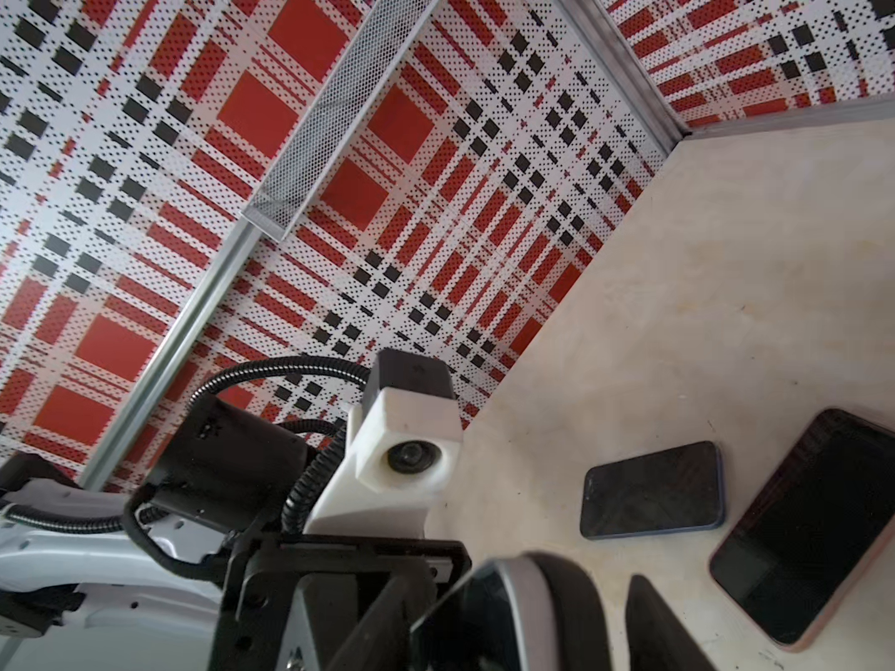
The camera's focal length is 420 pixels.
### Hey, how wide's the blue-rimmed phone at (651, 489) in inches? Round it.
3 inches

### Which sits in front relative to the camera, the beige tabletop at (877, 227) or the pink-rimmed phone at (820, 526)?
The pink-rimmed phone

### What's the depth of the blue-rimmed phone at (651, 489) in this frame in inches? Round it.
15 inches

